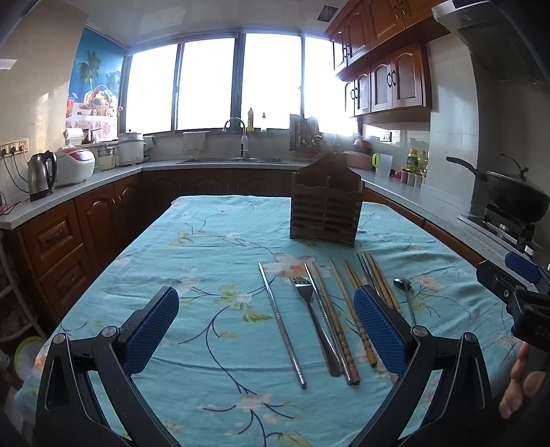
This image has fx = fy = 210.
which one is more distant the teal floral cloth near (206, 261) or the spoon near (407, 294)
The teal floral cloth
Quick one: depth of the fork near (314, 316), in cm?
24.0 cm
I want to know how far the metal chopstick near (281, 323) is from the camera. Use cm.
23.0 cm
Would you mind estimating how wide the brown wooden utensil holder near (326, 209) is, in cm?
14.3 cm
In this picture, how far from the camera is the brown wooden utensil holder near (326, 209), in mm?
411 mm
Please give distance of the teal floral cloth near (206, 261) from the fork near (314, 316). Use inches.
7.9 in
